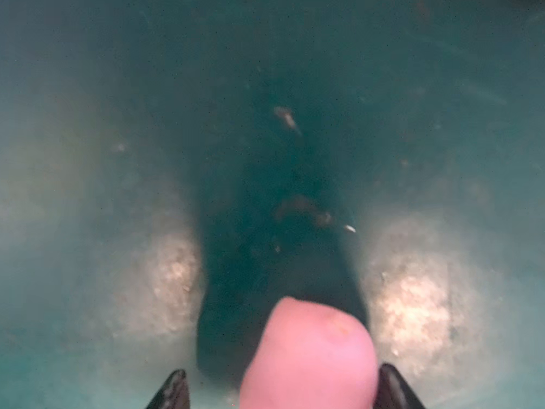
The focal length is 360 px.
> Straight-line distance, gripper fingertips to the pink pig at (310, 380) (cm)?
About 1.6 cm from the pink pig at (310, 380).
